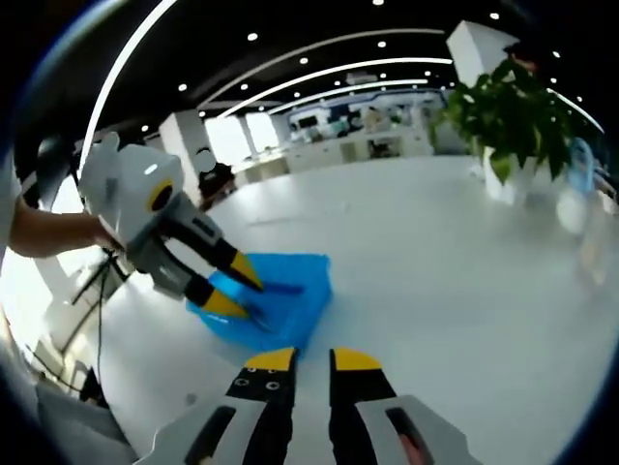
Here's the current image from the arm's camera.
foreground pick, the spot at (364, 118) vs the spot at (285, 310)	The spot at (285, 310).
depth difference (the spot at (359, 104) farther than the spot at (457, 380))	4.07 m.
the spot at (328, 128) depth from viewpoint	4.36 m.
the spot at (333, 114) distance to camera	4.34 m.
